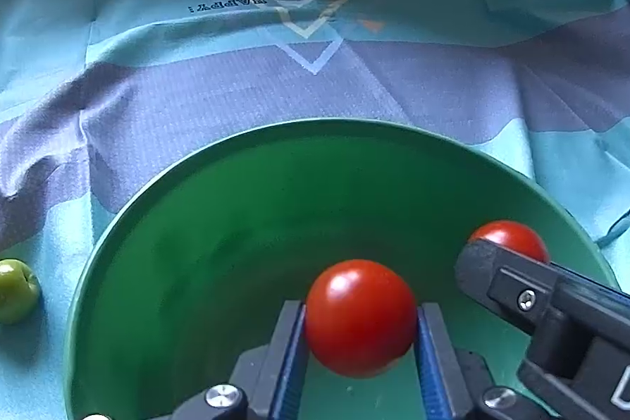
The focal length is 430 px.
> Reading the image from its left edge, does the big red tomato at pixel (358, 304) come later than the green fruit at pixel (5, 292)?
Yes
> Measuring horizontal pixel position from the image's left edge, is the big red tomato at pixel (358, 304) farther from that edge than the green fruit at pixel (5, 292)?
Yes
